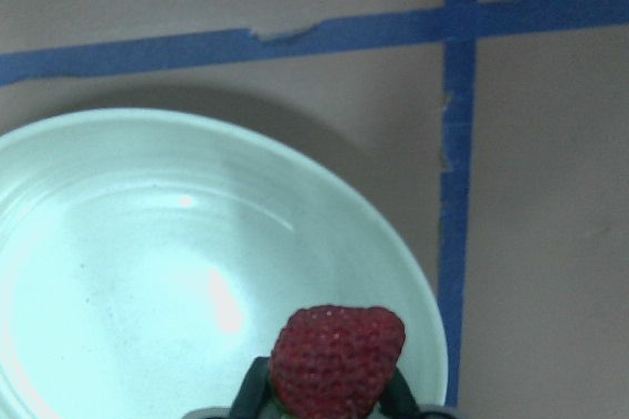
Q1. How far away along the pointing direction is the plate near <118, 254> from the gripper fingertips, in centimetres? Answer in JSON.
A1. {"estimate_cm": 3.6}

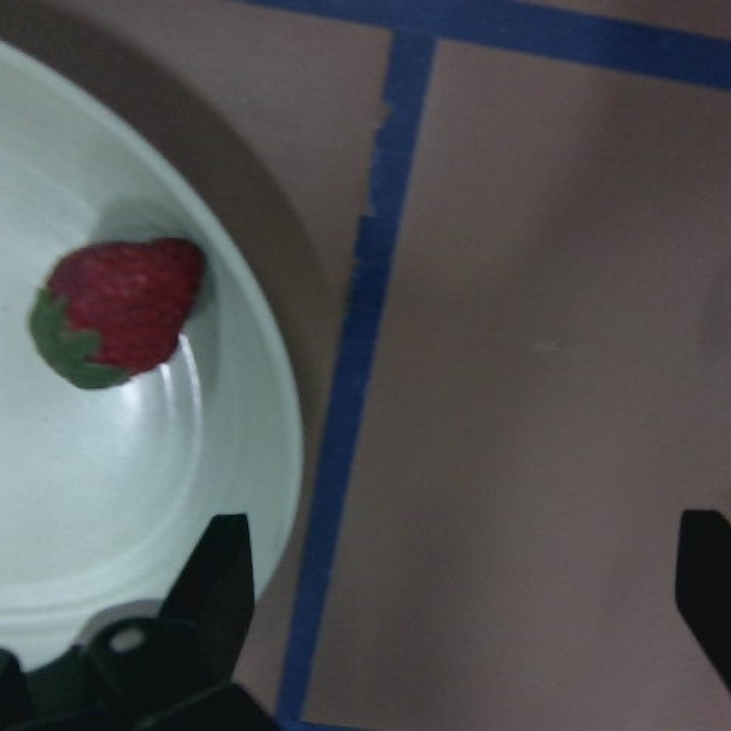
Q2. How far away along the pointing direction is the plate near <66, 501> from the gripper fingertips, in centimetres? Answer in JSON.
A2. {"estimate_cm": 3.6}

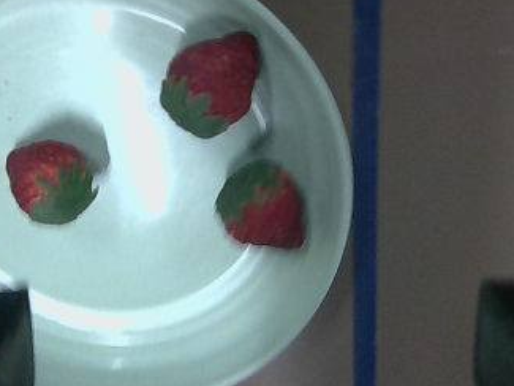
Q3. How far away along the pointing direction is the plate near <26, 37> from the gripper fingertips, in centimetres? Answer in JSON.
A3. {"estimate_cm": 11.7}

